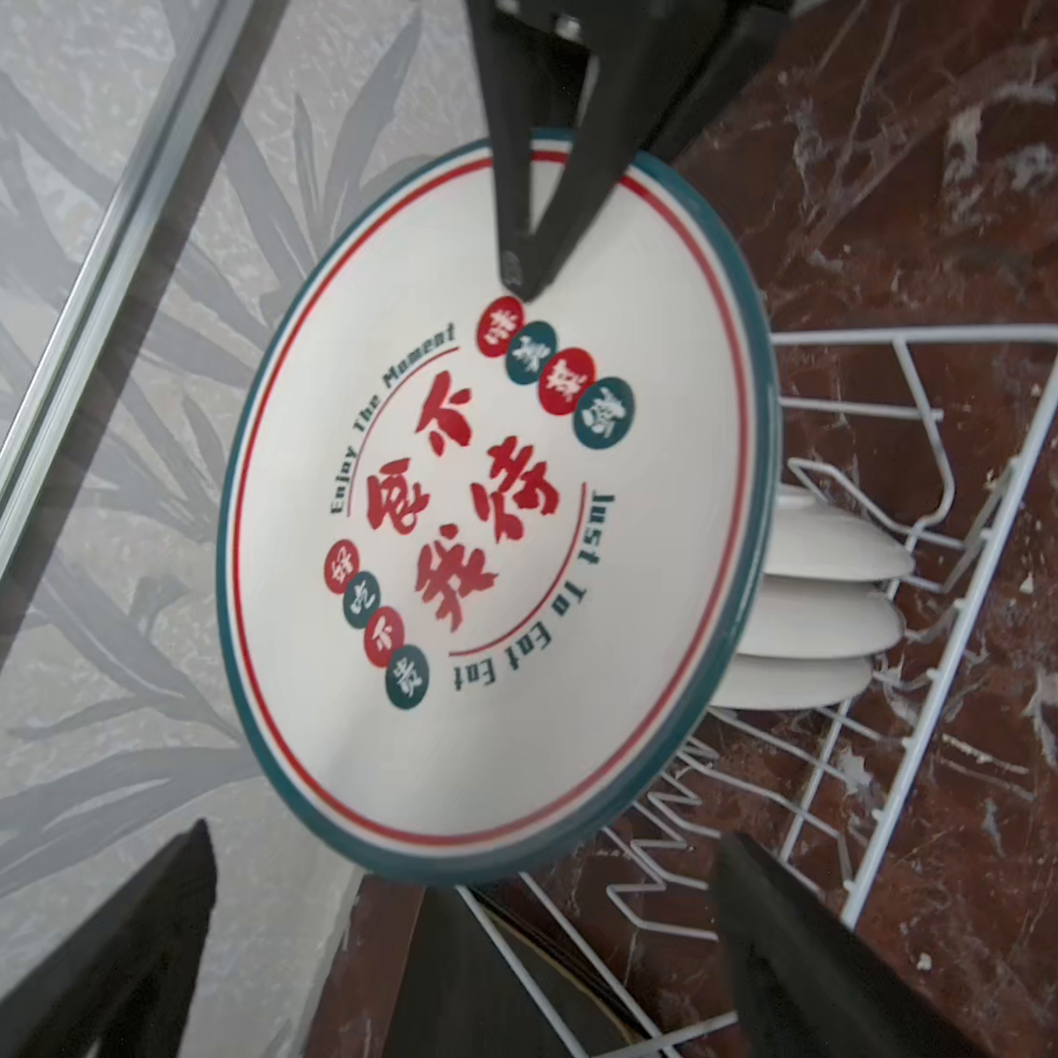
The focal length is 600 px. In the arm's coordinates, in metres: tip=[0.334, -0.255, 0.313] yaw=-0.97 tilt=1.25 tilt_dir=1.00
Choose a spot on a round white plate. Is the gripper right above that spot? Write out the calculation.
Round white plate: pixel (814, 619)
Where the gripper would land: (978, 918)
Offset right in the picture ≈ 0.013 m (as if seen from straight overhead; perspective puts the point's pixel left of the landing spot)
Offset up in the picture ≈ 0.090 m
Picture right, in the arm's axes = (cos(yaw), sin(yaw)) = (cos(-0.97), sin(-0.97)) = (0.565, -0.825)
Picture up, in the arm's axes = (-sin(yaw), cos(yaw)) = (0.825, 0.565)
Move = offset right * picture right + offset up * picture up = 0.013 * (0.565, -0.825) + 0.090 * (0.825, 0.565) = (0.082, 0.040) m
New position = tip + move = (0.334, -0.255) + (0.082, 0.040) = (0.416, -0.215) m
Distance to move = sqrt(0.082^2 + 0.040^2) = 0.091 m
Lined up (within 0.02 m)? 0.091 >= 0.02, so no
